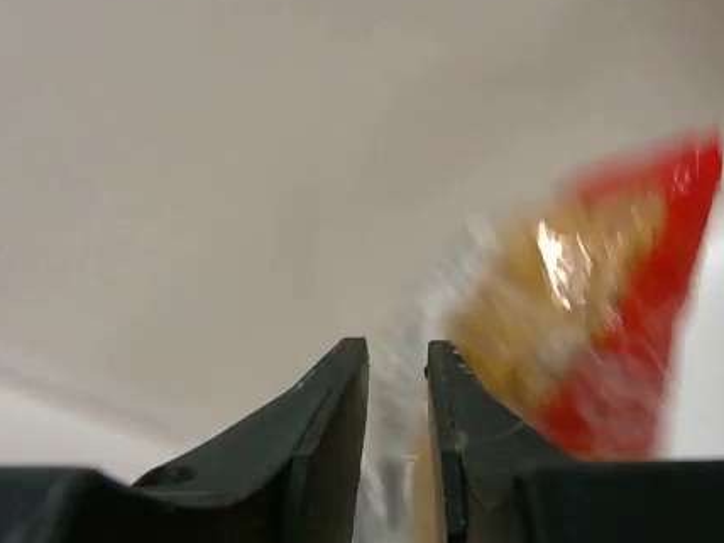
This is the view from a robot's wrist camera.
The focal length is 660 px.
Input: What's the additional depth of the point at <217, 406> compared with the point at <234, 432>? Round it.
Output: 53 centimeters
Input: Please identify which of the point at <371, 176> and the point at <230, 474> is nearest the camera.
Output: The point at <230, 474>
Input: The point at <367, 266> to the point at <234, 432>, how far? Round it.
Output: 45 centimeters
Input: Please tell me the depth of the point at <66, 183> as seen from the camera. Round it.
Output: 45 centimeters
